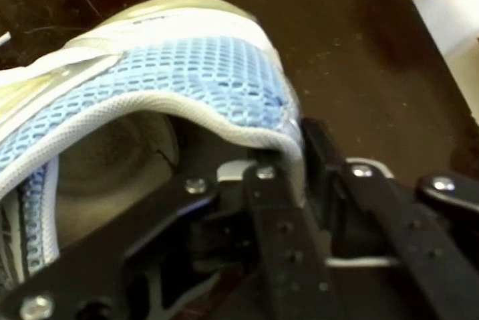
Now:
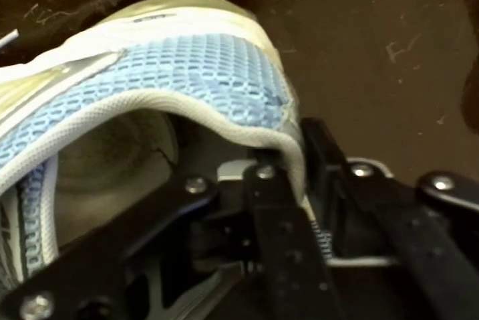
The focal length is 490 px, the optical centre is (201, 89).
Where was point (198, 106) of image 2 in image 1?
moved
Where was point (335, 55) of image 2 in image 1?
hidden
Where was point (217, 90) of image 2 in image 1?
moved
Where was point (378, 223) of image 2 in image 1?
on the gripper
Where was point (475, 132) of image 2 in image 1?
hidden
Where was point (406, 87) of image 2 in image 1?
hidden
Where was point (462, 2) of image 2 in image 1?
[411, 119]
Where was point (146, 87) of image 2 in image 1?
moved
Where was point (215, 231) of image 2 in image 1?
on the gripper
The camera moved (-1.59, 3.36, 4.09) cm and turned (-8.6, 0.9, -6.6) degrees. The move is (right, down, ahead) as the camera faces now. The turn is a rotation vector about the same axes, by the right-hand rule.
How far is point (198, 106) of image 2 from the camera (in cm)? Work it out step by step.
Match in image 1: it moved, so can't triangulate
Depth by eye: about 14.3 cm
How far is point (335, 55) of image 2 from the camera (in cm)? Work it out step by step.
Match in image 1: hidden, so can't triangulate
Depth by eye: about 26.3 cm
